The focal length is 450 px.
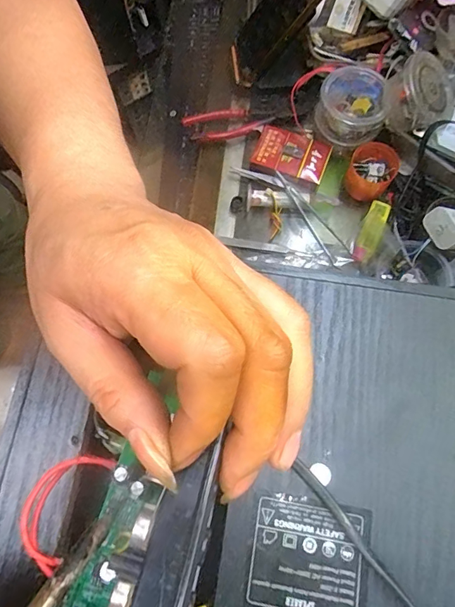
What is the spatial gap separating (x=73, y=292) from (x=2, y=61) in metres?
0.196

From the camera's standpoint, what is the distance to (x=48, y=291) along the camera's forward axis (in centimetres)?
16.8

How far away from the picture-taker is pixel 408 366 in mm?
230

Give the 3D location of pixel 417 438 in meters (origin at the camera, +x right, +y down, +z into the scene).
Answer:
(0.091, 0.065, 0.223)

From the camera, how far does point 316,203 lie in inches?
20.89

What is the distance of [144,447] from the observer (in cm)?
14.9

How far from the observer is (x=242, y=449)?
0.493ft

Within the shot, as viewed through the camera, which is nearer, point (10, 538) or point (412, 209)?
point (10, 538)

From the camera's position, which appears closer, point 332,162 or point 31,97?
point 31,97

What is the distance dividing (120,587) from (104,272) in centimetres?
11.0

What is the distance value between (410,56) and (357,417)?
0.418 m

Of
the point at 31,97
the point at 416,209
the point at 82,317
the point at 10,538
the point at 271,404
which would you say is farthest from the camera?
the point at 416,209

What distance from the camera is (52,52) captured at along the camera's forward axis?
10.29 inches

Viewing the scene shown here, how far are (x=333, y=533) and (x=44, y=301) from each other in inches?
6.44

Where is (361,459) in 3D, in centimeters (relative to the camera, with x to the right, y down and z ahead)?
(6.4, 7.4, 22.1)

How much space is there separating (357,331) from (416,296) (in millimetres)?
38

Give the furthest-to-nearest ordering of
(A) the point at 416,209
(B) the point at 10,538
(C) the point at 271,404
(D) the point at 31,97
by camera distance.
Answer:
(A) the point at 416,209 → (D) the point at 31,97 → (B) the point at 10,538 → (C) the point at 271,404

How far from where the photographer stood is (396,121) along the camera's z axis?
1.632 feet

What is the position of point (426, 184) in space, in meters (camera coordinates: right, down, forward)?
(0.228, -0.137, 0.507)

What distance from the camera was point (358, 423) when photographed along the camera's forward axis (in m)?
0.225

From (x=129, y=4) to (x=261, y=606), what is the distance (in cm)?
106.1

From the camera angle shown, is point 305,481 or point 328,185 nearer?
point 305,481

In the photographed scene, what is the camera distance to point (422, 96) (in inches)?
17.81
